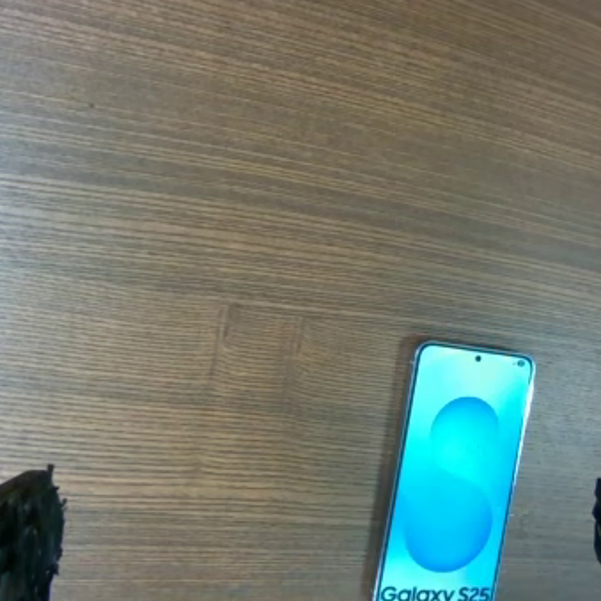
With respect to the gripper tips, the lateral displacement of the phone at pixel column 470, row 383 is 6.9 centimeters right.
